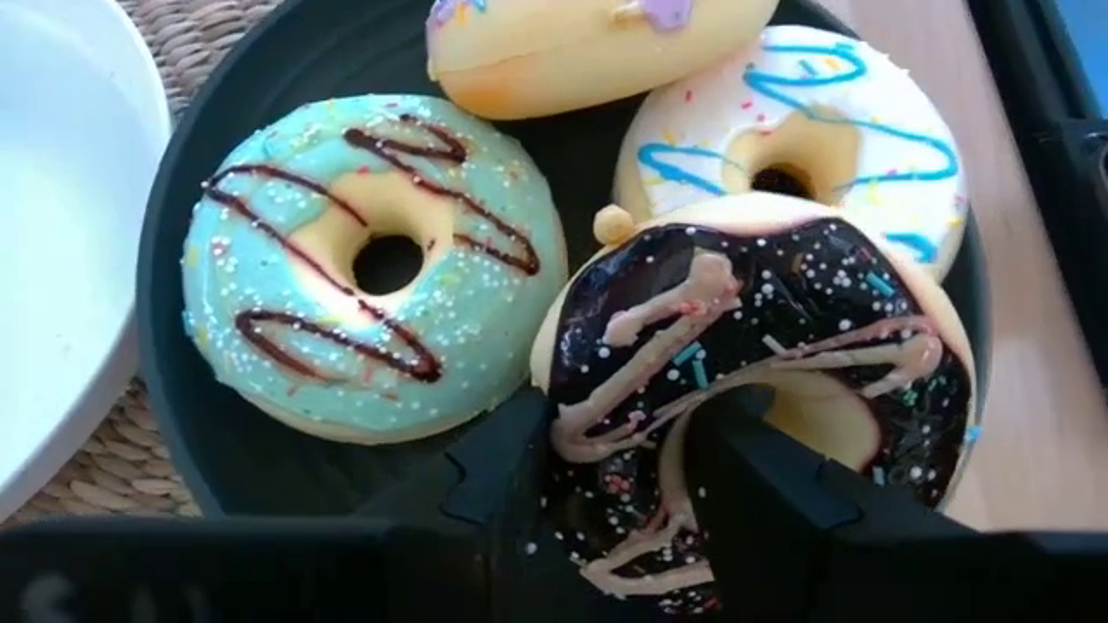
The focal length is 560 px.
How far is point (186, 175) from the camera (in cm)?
11.9
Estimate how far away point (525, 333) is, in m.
0.111
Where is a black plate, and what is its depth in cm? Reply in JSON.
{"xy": [333, 49], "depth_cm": 13.9}
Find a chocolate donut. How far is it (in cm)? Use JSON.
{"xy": [745, 293], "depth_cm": 7.9}
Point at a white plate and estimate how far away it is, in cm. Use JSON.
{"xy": [87, 123], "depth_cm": 14.0}
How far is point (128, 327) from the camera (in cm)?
11.4
